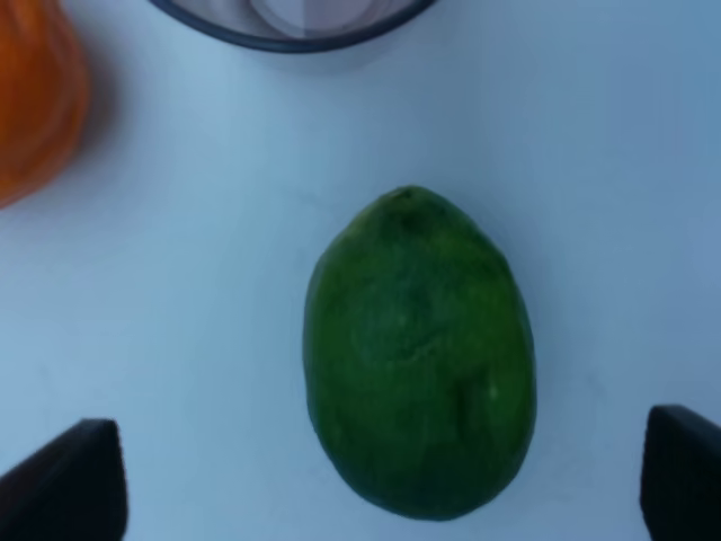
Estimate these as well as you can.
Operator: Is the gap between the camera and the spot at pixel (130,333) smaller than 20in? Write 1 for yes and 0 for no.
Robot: 1
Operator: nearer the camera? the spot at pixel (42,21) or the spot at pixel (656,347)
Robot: the spot at pixel (42,21)
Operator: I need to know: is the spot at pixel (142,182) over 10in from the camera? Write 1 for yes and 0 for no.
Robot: 0
